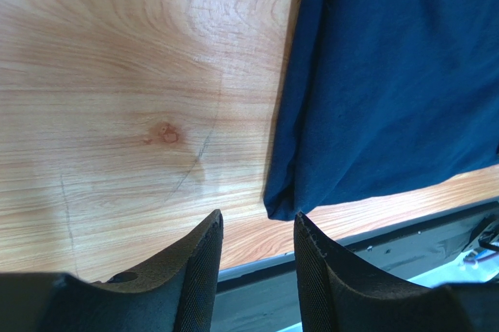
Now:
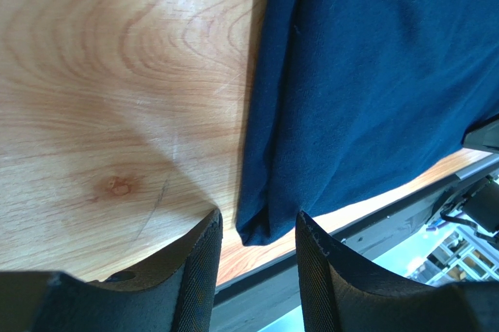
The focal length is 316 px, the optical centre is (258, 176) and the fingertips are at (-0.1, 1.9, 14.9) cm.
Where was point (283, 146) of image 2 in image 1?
[311, 116]
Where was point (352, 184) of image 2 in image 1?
[377, 174]
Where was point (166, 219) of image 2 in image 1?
[203, 176]
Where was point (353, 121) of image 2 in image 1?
[378, 101]
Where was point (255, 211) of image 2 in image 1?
[282, 184]
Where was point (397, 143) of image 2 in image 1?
[424, 138]
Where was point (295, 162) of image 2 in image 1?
[321, 134]
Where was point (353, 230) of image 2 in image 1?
[381, 239]
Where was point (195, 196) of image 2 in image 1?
[230, 159]
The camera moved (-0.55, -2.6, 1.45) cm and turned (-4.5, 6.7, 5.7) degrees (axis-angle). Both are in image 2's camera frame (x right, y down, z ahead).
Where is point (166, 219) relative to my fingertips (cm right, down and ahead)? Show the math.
Match in image 1: (203, 176)
Lens distortion: small
Without the rotation = (203, 176) rotated by (4.5, -6.7, -5.7) degrees = (163, 158)
Shift in y = 158 - 219 = -61 px
Pixels from centre = 158 - 176 = -18 px
Depth = (focal length * move down - pixels from centre * move ahead) / shift = (316 * (-2.6) - (-18) * 1.45) / (-61) = (-821.6 - (-26.1)) / (-61) = -795.5 / (-61) = 13.0 cm
Right of the camera = (x - centre x) * depth / focal length = (166 - 258) * 13.0 / 316 = -3.8 cm
Down from the camera = (y - centre y) * depth / focal length = (219 - 176) * 13.0 / 316 = 1.8 cm
Offset = (right, down, depth) - fingertips = (-3.8, 1.8, 13.0) - (-0.1, 1.9, 14.9) = (-3.7, -0.1, -1.9) cm
Is that point where the fingertips would close? maybe
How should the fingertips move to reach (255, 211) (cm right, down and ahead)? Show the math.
Match in image 1: (282, 184)
Lens distortion: small
Without the rotation = (282, 184) rotated by (4.5, -6.7, -5.7) degrees = (244, 159)
Shift in y = 159 - 211 = -52 px
Pixels from centre = 159 - 176 = -17 px
Depth = (focal length * move down - pixels from centre * move ahead) / shift = (316 * (-2.6) - (-17) * 1.45) / (-52) = (-821.6 - (-24.65)) / (-52) = -796.95 / (-52) = 15.3 cm
Right of the camera = (x - centre x) * depth / focal length = (255 - 258) * 15.3 / 316 = -0.1 cm
Down from the camera = (y - centre y) * depth / focal length = (211 - 176) * 15.3 / 316 = 1.7 cm
Offset = (right, down, depth) - fingertips = (-0.1, 1.7, 15.3) - (-0.1, 1.9, 14.9) = (0.0, -0.2, 0.4) cm
Is that point where the fingertips would close? yes
